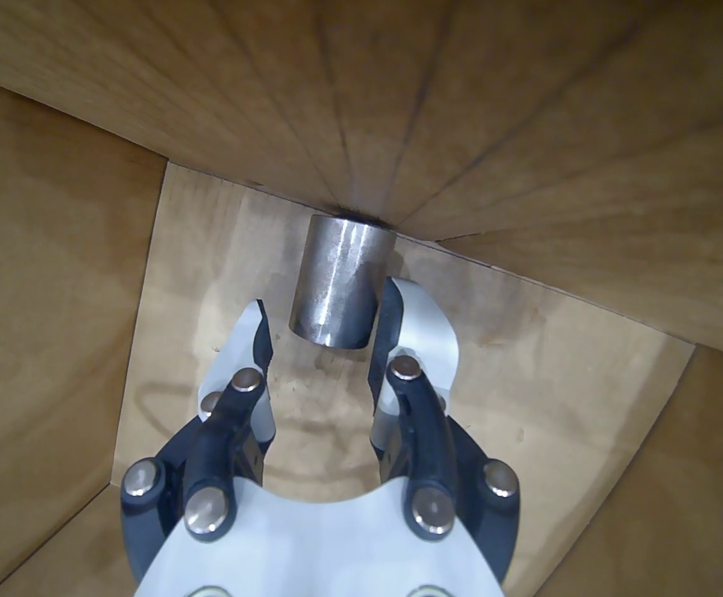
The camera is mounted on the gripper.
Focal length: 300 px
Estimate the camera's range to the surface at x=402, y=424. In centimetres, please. Close to 7.7 cm.
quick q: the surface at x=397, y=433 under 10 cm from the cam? Yes.
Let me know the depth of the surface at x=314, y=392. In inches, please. Around 6.7 in.
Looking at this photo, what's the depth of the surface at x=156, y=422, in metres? 0.183 m.
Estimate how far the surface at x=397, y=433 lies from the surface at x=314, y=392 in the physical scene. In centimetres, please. Roughly 9.9 cm.
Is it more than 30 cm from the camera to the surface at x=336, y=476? No.
